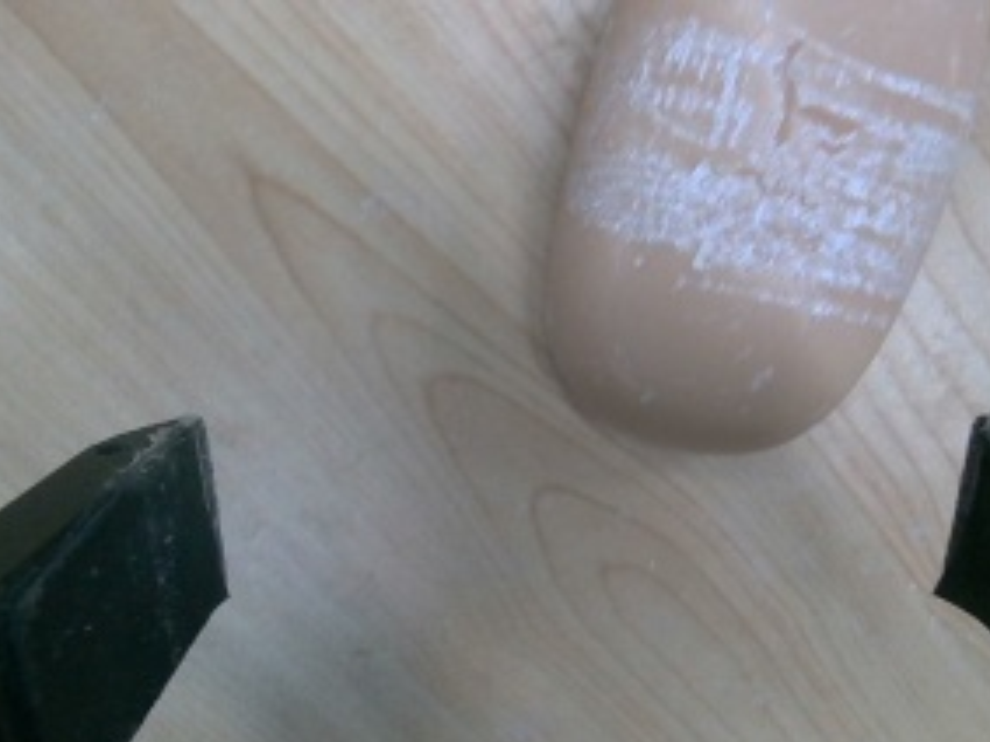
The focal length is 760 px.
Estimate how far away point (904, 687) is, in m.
0.156
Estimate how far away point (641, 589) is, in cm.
15.1
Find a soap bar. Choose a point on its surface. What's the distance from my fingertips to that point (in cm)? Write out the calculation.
Where the fingertips would meet: at (601, 463), depth: about 11.2 cm
Soap bar: at (764, 211), depth: about 10.5 cm
Ahead = object depth - fingertip depth = 10.5 - 11.2 = -0.7 cm
Right of the fingertips: about 2.2 cm
Down from the fingertips: about -3.5 cm
Straight-line distance = sqrt(ahead^2 + right^2 + down^2) = sqrt((-0.7)^2 + 2.2^2 + (-3.5)^2) = 4.2 cm
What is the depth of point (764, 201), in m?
0.105
